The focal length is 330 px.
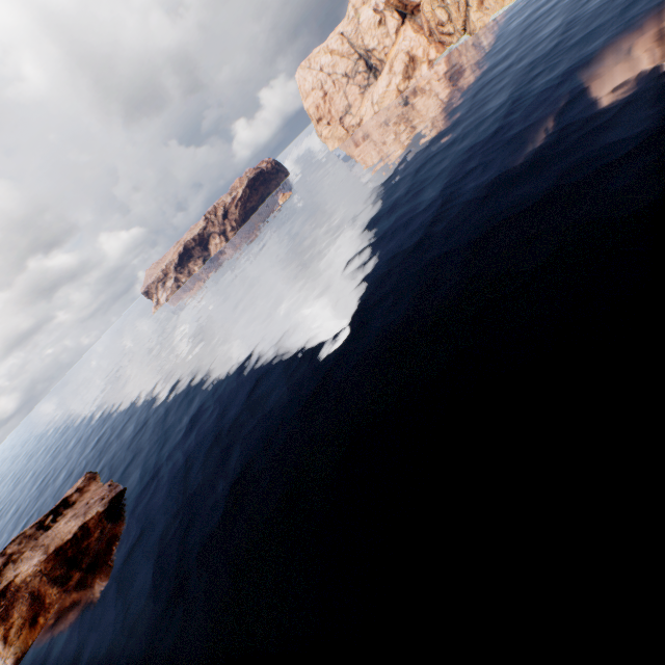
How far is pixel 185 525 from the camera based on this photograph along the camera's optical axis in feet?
102

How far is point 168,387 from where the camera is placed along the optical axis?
64.8m

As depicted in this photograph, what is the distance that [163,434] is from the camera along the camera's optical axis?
50000mm

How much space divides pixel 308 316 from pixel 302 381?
1193 centimetres

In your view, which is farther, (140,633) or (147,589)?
(147,589)

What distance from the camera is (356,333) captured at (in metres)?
33.1

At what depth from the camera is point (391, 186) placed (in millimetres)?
55062

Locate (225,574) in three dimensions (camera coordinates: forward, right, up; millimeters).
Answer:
(23906, -7657, -17369)

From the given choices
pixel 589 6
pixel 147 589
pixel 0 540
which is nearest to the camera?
pixel 147 589

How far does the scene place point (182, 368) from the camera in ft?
220

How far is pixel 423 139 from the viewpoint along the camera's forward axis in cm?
6003

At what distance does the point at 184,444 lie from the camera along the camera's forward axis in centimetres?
4294

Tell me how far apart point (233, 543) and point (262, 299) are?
4267 cm

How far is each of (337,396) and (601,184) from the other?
25.7 metres

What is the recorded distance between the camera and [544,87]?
4097 centimetres

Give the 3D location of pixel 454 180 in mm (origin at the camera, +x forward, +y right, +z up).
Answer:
(40938, 15032, 18742)

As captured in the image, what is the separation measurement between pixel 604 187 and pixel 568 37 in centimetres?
4000

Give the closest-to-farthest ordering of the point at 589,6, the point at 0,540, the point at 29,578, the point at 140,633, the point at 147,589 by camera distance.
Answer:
the point at 140,633
the point at 147,589
the point at 29,578
the point at 589,6
the point at 0,540

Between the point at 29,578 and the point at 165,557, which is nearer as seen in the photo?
the point at 165,557

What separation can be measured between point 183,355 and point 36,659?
4869cm

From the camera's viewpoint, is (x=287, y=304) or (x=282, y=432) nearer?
(x=282, y=432)

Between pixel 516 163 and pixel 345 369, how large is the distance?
27349 millimetres

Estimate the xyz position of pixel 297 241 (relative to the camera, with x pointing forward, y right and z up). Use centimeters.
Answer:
(7200, -754, 1969)
